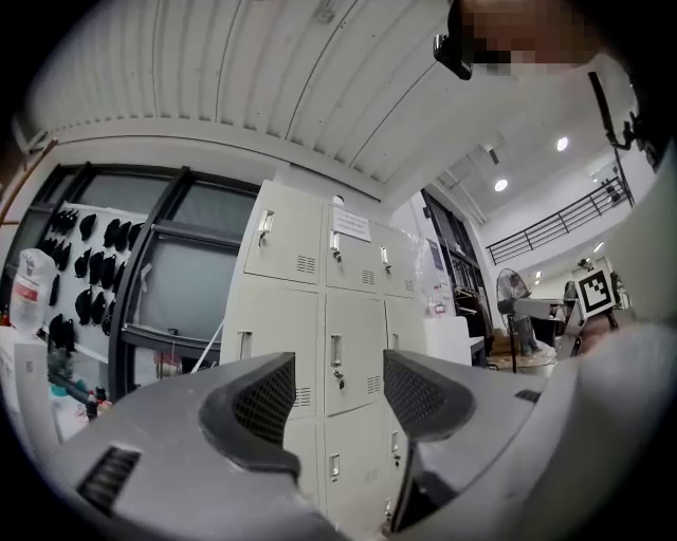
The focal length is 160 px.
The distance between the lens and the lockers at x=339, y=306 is 594mm.
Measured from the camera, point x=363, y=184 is 1647mm away.
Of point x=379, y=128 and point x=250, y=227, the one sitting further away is point x=379, y=128.
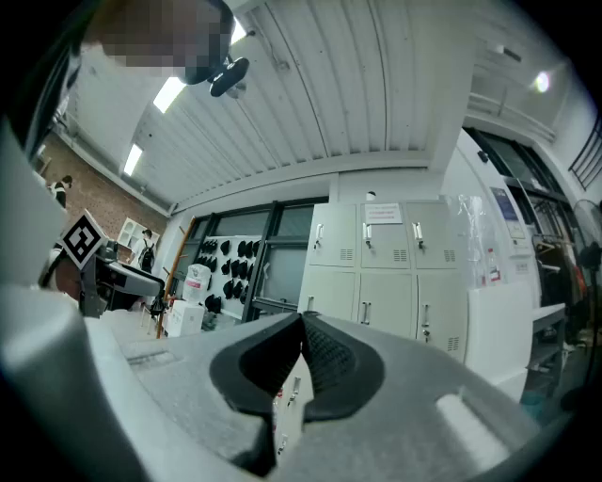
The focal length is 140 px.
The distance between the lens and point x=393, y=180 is 1394mm.
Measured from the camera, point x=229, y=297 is 1862mm away.
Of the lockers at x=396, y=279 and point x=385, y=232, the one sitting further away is point x=385, y=232.
